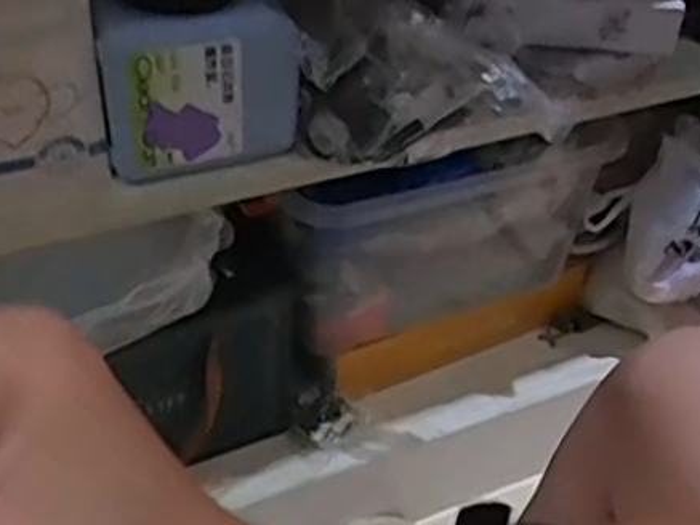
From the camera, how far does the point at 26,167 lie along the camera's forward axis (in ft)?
1.994

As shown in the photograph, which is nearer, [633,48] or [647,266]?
[633,48]

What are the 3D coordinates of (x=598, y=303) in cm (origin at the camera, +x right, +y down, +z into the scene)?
(25.9, 4.3, 102.8)

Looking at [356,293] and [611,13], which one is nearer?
[611,13]

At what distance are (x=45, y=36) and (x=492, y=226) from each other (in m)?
0.461

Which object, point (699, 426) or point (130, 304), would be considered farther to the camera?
point (130, 304)

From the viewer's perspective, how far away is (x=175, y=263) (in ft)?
2.282

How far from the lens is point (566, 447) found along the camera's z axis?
0.619 metres

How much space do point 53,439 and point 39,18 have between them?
0.446 metres

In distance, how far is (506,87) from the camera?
0.658m

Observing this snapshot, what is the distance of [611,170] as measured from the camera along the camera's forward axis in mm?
891

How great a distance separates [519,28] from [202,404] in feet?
1.310

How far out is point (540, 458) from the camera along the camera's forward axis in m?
1.004

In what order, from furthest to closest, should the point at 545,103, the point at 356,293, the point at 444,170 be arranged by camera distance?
the point at 356,293
the point at 444,170
the point at 545,103

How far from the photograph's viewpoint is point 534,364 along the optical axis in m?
1.019

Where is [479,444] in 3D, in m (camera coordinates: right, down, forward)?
(0.129, 0.181, 0.985)

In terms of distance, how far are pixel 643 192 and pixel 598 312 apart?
0.544 feet

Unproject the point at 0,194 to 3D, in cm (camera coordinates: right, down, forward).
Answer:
(-21.4, -4.2, 61.5)

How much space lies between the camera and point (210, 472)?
0.858 metres

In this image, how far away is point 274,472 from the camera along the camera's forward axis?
0.873 metres

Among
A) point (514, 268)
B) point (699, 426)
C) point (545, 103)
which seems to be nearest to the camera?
point (699, 426)

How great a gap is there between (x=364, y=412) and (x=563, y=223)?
10.34 inches

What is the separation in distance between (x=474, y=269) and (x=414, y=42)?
1.132ft
